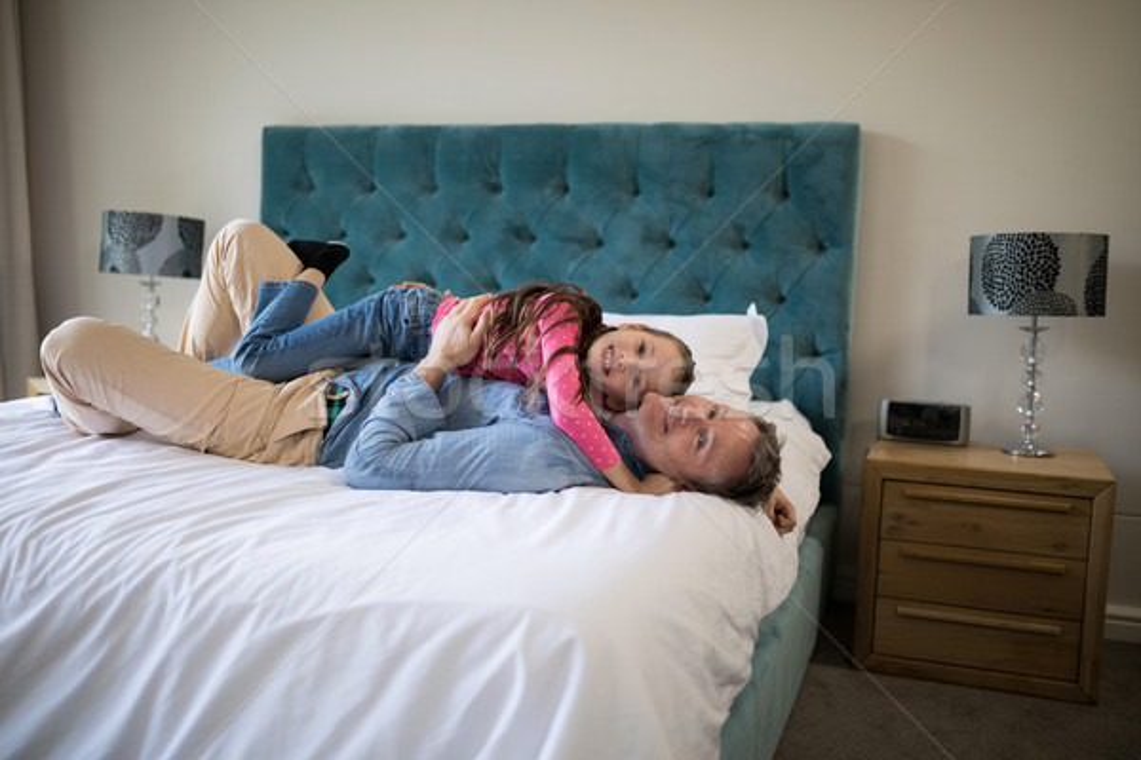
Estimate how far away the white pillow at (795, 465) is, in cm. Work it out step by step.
Endpoints: (762, 401), (797, 547)
Physical size ~ 36.9 cm
Size in pixels = sqrt((797 - 762)**2 + (547 - 401)**2) = 150 px
Focal length ~ 820 px
Distance from the camera = focal length * physical size / size in pixels = 820 * 36.9 / 150 = 201.7 cm
